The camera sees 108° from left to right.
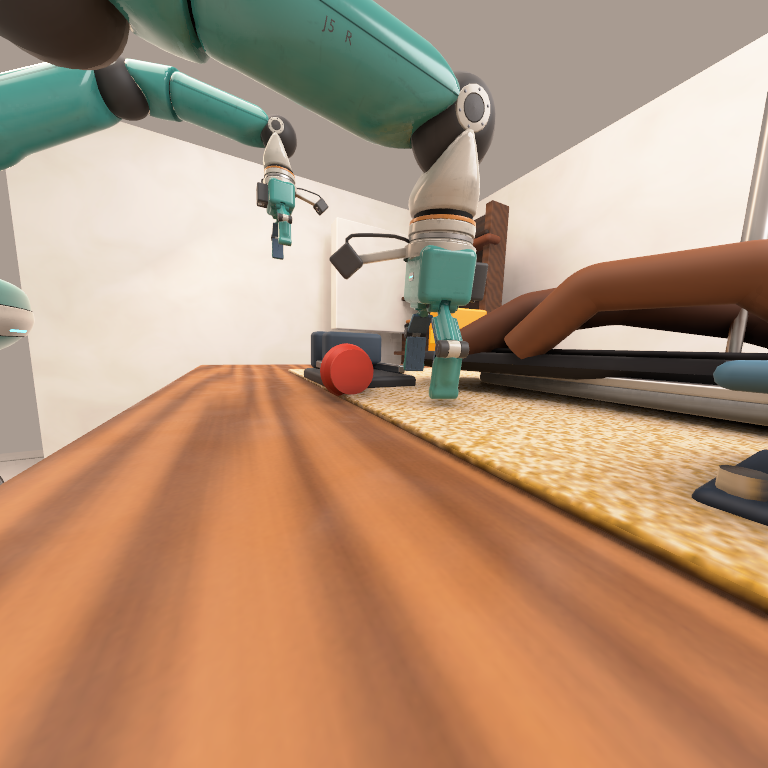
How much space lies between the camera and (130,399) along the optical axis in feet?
5.72

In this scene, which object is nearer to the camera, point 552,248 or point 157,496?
point 157,496

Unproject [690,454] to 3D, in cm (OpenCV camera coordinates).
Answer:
(15.7, 3.6, 14.2)

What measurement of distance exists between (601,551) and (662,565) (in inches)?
0.53

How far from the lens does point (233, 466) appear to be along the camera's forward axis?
0.13 m

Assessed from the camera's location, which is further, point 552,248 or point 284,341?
point 284,341

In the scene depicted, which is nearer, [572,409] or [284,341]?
[572,409]

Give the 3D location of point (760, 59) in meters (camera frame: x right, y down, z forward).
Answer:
(1.461, -1.259, 1.076)

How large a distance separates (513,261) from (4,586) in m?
2.44

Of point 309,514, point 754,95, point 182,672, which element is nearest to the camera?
point 182,672

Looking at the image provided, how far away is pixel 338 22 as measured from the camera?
179 millimetres

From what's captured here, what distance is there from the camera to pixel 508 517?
0.308 feet

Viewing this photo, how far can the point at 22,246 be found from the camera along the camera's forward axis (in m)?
1.46

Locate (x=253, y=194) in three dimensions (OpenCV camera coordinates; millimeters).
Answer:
(-901, -1309, 1915)

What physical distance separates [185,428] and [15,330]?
0.45 m

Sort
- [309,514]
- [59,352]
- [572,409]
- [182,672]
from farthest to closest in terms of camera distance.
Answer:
[59,352]
[572,409]
[309,514]
[182,672]

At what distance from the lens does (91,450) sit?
0.464 feet

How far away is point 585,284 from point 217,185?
2351 millimetres

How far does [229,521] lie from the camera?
8.8 cm

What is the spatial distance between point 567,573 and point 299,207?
2.50 m

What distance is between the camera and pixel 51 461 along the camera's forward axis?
12.7 centimetres

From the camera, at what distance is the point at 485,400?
28.2 centimetres

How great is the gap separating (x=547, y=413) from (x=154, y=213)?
2.37 metres
